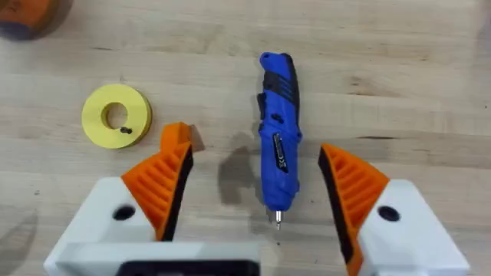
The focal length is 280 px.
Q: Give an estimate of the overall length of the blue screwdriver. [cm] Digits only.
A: 20.1
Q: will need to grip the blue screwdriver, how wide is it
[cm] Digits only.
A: 5.1
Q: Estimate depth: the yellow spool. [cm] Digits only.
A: 37.7
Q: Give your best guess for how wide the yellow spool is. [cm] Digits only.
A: 9.2
